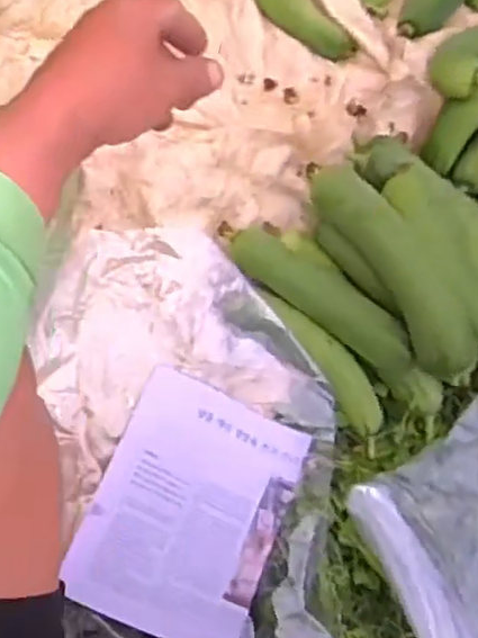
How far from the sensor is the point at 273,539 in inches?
30.88

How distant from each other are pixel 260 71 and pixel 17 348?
67.7cm

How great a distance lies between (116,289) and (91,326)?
0.052 metres

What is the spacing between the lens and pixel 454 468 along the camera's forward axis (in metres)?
0.887

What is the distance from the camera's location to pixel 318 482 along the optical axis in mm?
807

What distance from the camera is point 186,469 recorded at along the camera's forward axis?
0.790 metres

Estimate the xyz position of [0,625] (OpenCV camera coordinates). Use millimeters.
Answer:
(-160, 207, 456)

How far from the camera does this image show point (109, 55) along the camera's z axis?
16.54 inches

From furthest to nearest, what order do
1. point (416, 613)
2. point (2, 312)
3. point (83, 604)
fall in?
point (416, 613), point (83, 604), point (2, 312)

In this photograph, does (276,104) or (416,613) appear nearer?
(416,613)

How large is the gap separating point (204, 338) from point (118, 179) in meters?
0.207

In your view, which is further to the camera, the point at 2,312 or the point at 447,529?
the point at 447,529

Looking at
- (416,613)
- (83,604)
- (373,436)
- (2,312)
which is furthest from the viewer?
(373,436)

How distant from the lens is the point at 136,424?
0.787 meters

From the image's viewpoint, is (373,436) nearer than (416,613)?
No

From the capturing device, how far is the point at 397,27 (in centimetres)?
102.1

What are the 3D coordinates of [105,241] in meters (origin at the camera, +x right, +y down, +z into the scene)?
(-0.155, -0.087, 0.848)

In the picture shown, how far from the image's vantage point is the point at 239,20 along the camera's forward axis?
932mm

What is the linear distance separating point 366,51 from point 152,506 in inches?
23.86

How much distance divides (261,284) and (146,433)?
214 millimetres

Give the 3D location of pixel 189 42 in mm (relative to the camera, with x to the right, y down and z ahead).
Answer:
(-35, -176, 510)

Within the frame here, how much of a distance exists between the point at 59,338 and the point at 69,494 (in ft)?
0.572

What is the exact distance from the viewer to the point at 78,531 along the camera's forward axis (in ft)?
2.452
